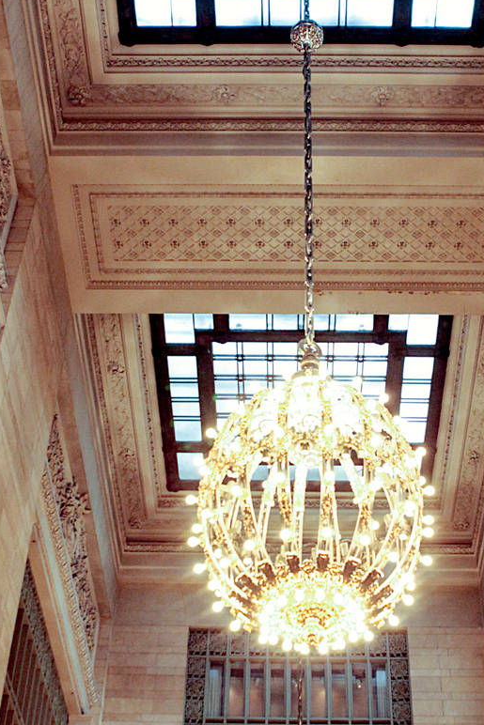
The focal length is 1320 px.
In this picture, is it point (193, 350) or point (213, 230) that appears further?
point (193, 350)

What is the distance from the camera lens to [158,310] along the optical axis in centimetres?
869

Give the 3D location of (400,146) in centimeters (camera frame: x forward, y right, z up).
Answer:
(782, 94, 128)

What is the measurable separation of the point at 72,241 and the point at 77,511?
2133 mm

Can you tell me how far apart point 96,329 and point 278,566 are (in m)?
4.91

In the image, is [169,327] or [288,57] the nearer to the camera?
[288,57]

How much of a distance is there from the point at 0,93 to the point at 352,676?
18.5 ft

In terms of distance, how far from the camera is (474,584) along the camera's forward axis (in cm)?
1103

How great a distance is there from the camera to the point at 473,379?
971cm

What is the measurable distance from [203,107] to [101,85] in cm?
63

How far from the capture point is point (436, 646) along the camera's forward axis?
35.0ft

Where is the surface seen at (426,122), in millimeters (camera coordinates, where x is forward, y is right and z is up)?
(7887, 1099, 1429)

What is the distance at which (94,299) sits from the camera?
8.62 m

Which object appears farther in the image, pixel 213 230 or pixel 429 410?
pixel 429 410

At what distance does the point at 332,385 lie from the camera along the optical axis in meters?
5.37

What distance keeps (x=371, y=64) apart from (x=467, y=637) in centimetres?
506

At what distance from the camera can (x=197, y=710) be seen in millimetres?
10381

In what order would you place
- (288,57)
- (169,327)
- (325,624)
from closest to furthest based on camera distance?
(325,624), (288,57), (169,327)

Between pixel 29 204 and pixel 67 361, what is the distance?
1308 millimetres

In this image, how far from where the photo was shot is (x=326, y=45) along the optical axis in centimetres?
787

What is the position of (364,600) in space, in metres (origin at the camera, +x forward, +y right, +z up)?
(4.70, 0.44, -0.85)

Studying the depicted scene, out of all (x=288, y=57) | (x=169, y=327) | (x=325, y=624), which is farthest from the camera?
(x=169, y=327)

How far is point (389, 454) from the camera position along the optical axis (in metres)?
5.14
